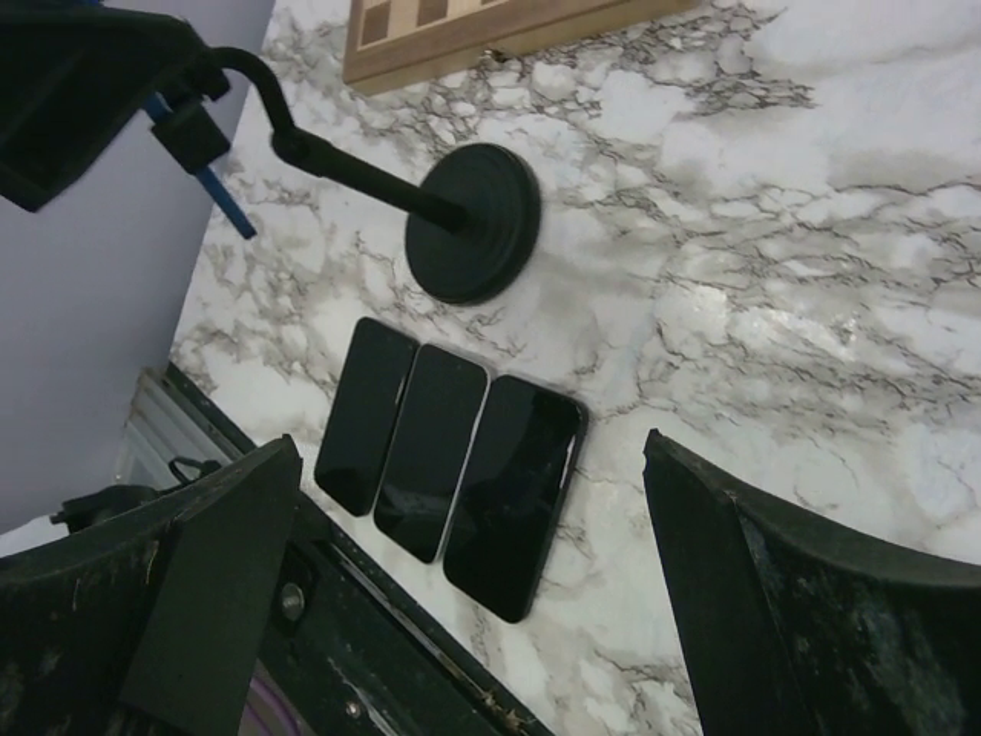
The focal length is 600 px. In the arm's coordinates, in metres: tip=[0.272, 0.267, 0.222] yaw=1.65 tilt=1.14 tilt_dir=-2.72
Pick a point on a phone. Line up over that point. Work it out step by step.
Phone: pixel (532, 428)
Going straight down, the gripper lands at: (717, 456)
Gap right in the picture ≈ -0.108 m
Gap up in the picture ≈ 0.019 m
Picture right, in the arm's axes = (cos(yaw), sin(yaw)) = (cos(1.65), sin(1.65)) = (-0.079, 0.997)
Picture up, in the arm's axes = (-sin(yaw), cos(yaw)) = (-0.997, -0.079)
Move = gap right × picture right + gap up × picture up = -0.108 × (-0.079, 0.997) + 0.019 × (-0.997, -0.079) = (-0.010, -0.109) m
Target = tip + move = (0.272, 0.267) + (-0.010, -0.109) = (0.262, 0.158) m
Length of the move = √((-0.010)² + (-0.109)²) = 0.109 m
Already lined up (within 0.02 m)? 0.109 ≥ 0.02, so no
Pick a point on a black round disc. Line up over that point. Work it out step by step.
Black round disc: pixel (465, 267)
Going straight down, the gripper lands at: (717, 456)
Gap right in the picture ≈ -0.152 m
Gap up in the picture ≈ 0.129 m
Picture right, in the arm's axes = (cos(yaw), sin(yaw)) = (cos(1.65), sin(1.65)) = (-0.079, 0.997)
Picture up, in the arm's axes = (-sin(yaw), cos(yaw)) = (-0.997, -0.079)
Move = gap right × picture right + gap up × picture up = -0.152 × (-0.079, 0.997) + 0.129 × (-0.997, -0.079) = (-0.117, -0.162) m
Target = tip + move = (0.272, 0.267) + (-0.117, -0.162) = (0.155, 0.105) m
Length of the move = √((-0.117)² + (-0.162)²) = 0.200 m
Already lined up (within 0.02 m)? 0.200 ≥ 0.02, so no
